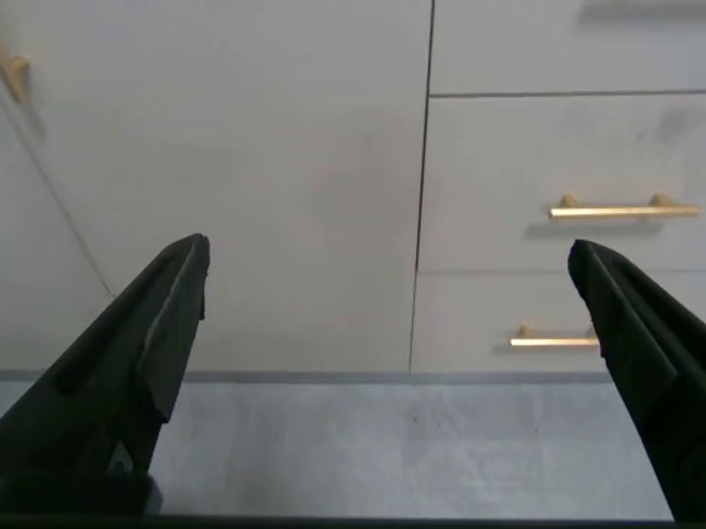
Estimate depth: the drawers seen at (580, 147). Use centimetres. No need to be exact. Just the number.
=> 41
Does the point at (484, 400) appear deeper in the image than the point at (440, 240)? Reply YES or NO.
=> YES
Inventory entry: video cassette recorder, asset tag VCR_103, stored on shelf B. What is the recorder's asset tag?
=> VCR_103
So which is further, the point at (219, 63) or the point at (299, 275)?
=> point at (299, 275)
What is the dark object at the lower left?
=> A gripper finger.
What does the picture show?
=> Two dark gripper fingers are in front of pale cabinet fronts with gold-coloured bar handles, above a grey surface.
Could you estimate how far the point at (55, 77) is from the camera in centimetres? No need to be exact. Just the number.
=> 39
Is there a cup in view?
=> No, there isn't.
